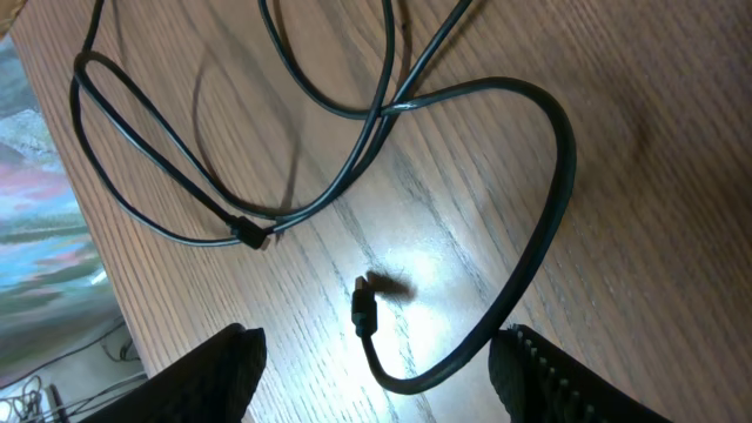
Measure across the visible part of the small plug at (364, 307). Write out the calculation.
Real span ≈ 3.0 cm
Edge pixels: (364, 279), (364, 335)
Span in pixels = 335 − 279 = 56 px
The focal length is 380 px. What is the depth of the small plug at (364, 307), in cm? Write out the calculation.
Distance from the camera = focal length × real span / span in pixels = 380 × 3.0 / 56 = 20.4 cm
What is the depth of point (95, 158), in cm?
28.0
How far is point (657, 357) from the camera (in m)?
0.155
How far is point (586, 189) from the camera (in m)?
0.162
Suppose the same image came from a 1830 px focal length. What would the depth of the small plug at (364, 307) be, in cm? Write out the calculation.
Distance from the camera = focal length × real span / span in pixels = 1830 × 3.0 / 56 = 98.0 cm
